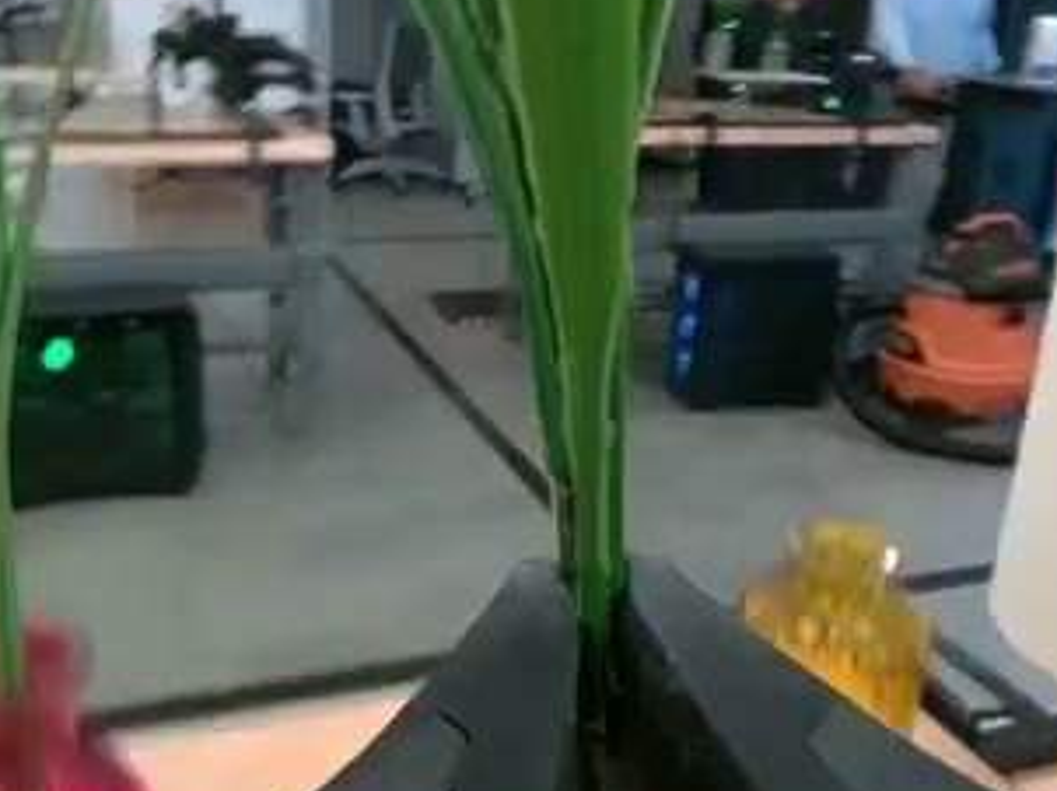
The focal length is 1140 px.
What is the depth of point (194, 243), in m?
3.063
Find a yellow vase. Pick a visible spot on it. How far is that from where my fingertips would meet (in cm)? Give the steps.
Where the fingertips would meet: pixel (606, 614), depth ≈ 11.0 cm
Yellow vase: pixel (831, 610), depth ≈ 35.1 cm
Forward = object depth - fingertip depth = 35.1 - 11.0 = 24.1 cm
Right of the fingertips ≈ 9.2 cm
Down from the fingertips ≈ 4.1 cm
Total distance = sqrt(forward^2 + right^2 + down^2) = sqrt(24.1^2 + 9.2^2 + 4.1^2) = 26.1 cm
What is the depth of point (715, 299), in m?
3.441
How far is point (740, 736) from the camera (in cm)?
7.0
